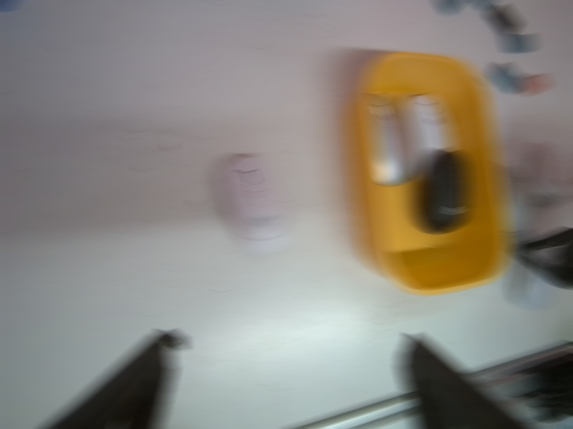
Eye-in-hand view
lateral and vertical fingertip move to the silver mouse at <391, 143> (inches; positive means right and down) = (5.0, -1.1)
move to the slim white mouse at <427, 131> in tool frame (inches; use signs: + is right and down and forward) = (7.0, -1.4, 10.0)
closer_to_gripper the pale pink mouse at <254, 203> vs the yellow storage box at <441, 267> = pale pink mouse
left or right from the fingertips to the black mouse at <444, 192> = right
